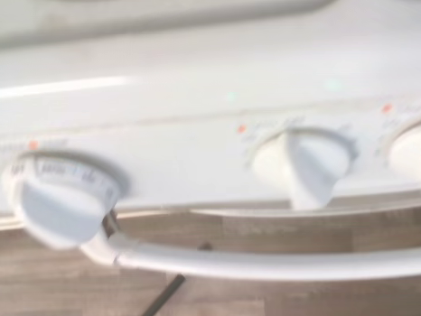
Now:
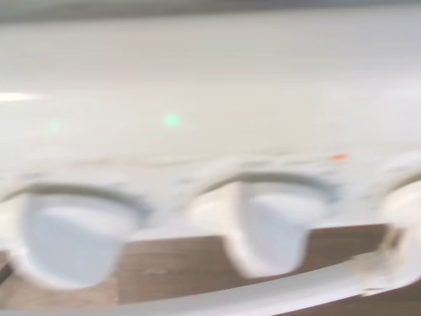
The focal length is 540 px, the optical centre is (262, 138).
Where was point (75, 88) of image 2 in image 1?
out of view
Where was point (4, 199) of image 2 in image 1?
[410, 126]
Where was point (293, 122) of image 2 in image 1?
out of view
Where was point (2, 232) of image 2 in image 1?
[407, 150]
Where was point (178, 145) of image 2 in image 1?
out of view
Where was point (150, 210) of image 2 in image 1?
out of view
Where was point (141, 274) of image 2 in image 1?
[285, 298]
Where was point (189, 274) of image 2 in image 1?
[330, 298]
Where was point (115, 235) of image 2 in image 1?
out of view
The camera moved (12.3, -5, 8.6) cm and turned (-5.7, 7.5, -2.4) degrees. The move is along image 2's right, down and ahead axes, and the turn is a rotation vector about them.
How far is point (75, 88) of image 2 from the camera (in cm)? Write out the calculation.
Same point in image 1: out of view, so can't triangulate
Depth ≈ 13.8 cm
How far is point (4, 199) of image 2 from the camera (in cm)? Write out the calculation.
Same point in image 1: (410, 126)
Lens distortion: small
With the camera's turn undone = (410, 126) rotated by (5.7, -7.5, 2.4) degrees = (338, 78)
Parallax in x = 338 - 4 = 334 px
Pixels from centre = 338 - 262 = 76 px
Depth = (focal length · move right - pixels from centre · move ahead) / parallax = (540 · 12.3 - 76 · 8.6) / 334 = (6642 - 653.6) / 334 = 5988.4 / 334 = 17.9 cm
